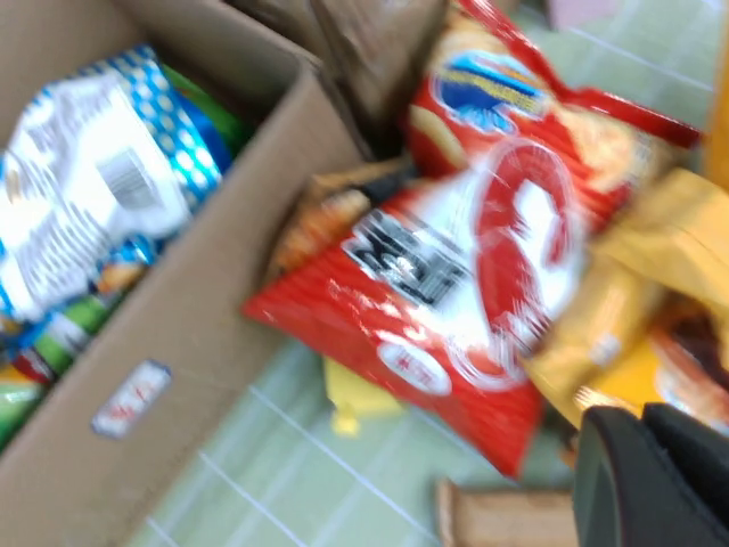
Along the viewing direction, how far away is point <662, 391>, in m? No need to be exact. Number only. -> 0.28
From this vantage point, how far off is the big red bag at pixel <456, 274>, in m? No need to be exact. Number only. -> 0.29
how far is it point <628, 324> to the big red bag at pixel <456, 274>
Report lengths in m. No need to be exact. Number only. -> 0.07
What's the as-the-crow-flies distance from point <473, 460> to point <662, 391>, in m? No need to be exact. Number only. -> 0.12
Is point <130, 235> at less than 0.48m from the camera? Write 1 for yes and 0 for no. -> 1
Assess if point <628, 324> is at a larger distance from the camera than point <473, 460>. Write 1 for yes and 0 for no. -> 0
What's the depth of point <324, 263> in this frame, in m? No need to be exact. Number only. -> 0.30
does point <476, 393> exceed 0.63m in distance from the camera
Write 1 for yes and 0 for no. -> 0
